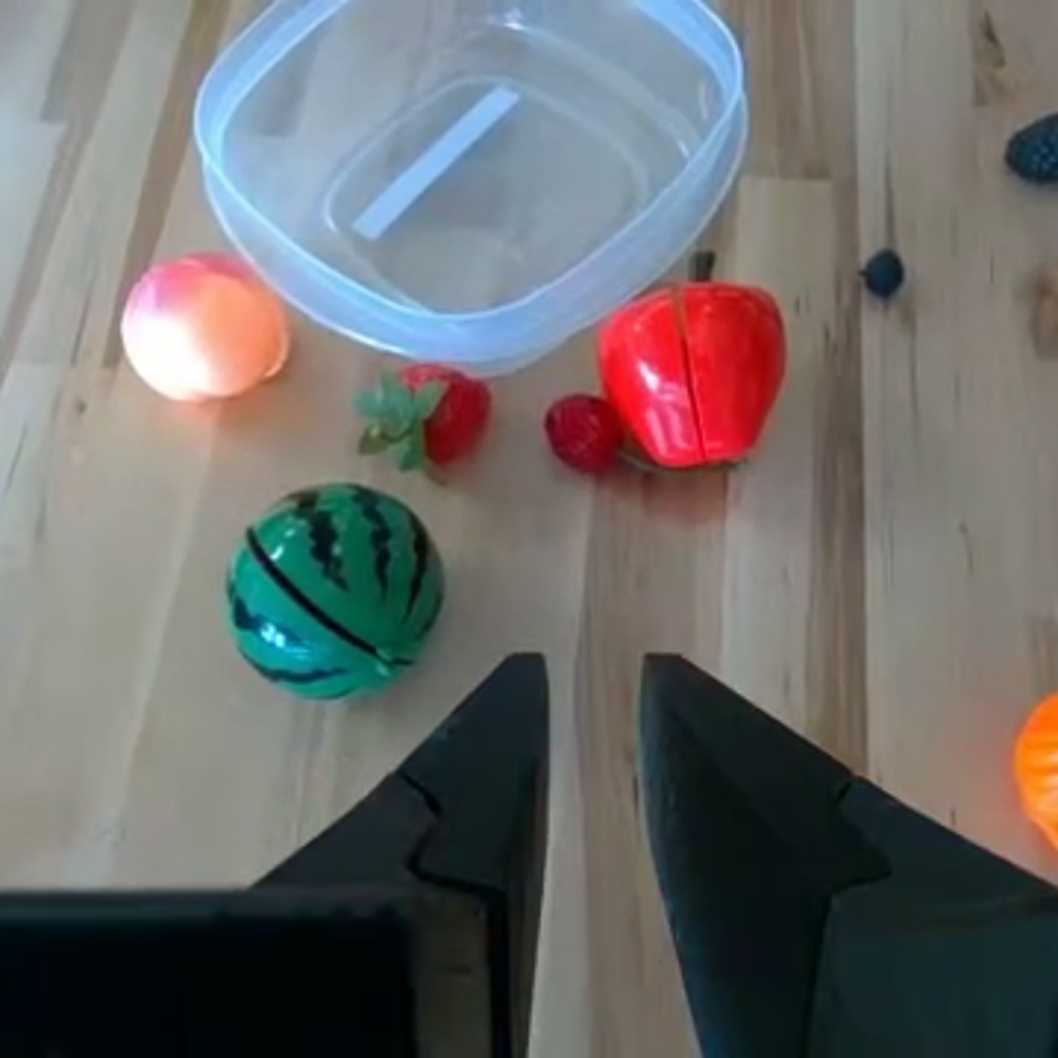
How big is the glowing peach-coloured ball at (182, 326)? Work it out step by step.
Physical size ≈ 5.3 cm
Endpoints: (121, 326), (286, 326)
Size in the image = 286 - 121 = 165 px
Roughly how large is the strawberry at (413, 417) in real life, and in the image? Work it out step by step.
Physical size ≈ 3.9 cm
Endpoints: (365, 417), (486, 417)
Size in the image = 486 - 365 = 121 px
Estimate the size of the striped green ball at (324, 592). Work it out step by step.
Physical size ≈ 5.8 cm
Endpoints: (227, 592), (442, 592)
Size in the image = 442 - 227 = 215 px
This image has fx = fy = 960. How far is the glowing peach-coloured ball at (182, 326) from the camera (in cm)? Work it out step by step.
Distance from the camera = focal length · physical size / size in the image = 960 · 5.3 / 165 = 30.8 cm
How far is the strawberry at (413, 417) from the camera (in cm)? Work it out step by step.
Distance from the camera = focal length · physical size / size in the image = 960 · 3.9 / 121 = 30.9 cm
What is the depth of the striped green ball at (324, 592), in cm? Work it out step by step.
Distance from the camera = focal length · physical size / size in the image = 960 · 5.8 / 215 = 25.9 cm
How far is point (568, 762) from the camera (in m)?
0.284
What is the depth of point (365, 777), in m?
0.287
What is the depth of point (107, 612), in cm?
31.4
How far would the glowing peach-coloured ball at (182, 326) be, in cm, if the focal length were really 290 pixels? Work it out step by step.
Distance from the camera = focal length · physical size / size in the image = 290 · 5.3 / 165 = 9.3 cm
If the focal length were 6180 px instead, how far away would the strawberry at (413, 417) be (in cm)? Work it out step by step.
Distance from the camera = focal length · physical size / size in the image = 6180 · 3.9 / 121 = 199.2 cm
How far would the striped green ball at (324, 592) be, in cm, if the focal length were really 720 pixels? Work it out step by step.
Distance from the camera = focal length · physical size / size in the image = 720 · 5.8 / 215 = 19.4 cm
